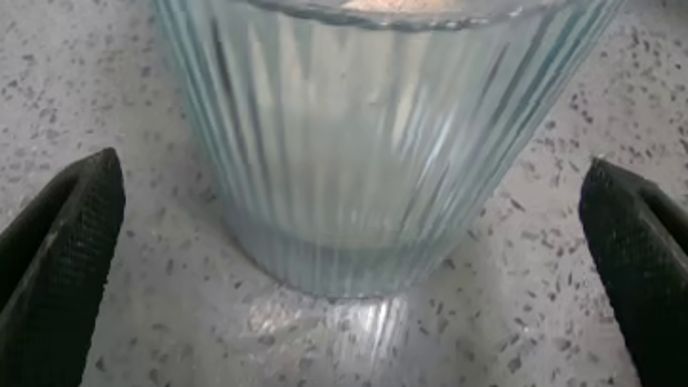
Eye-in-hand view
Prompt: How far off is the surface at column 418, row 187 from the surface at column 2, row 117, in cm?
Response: 14.9

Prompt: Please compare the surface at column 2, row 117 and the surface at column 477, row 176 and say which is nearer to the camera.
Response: surface at column 477, row 176

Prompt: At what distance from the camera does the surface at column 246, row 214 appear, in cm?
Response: 13.5

